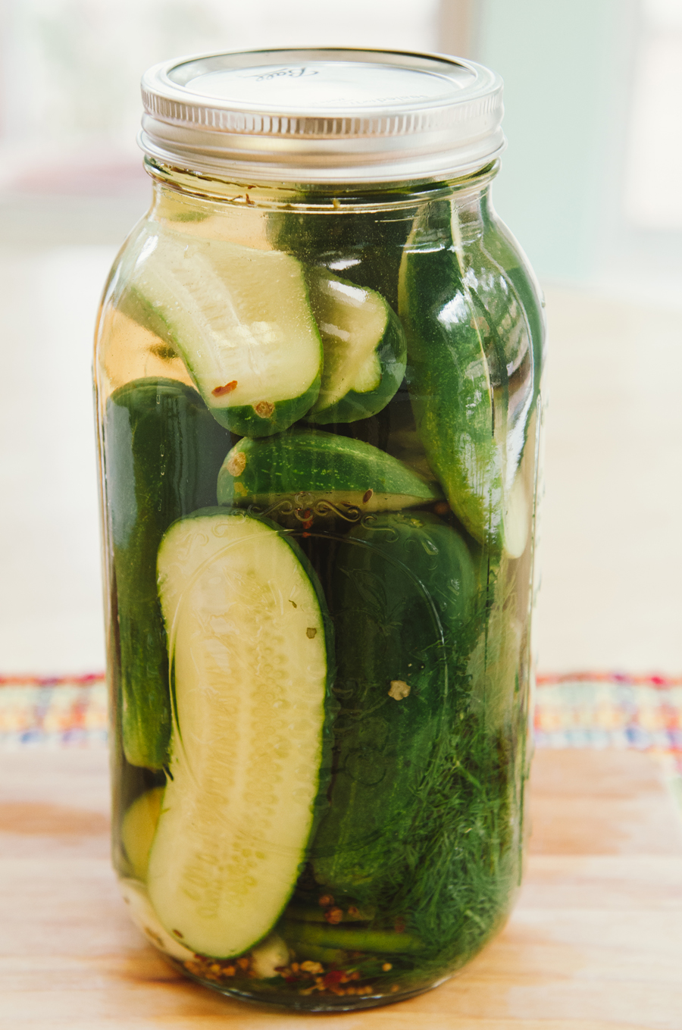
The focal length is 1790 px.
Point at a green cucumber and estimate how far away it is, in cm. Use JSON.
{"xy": [237, 728], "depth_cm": 48.1}
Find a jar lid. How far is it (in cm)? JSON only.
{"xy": [321, 115], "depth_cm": 43.0}
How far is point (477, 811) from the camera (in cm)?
51.0
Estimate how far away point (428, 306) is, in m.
0.455
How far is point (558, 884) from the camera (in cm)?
59.5
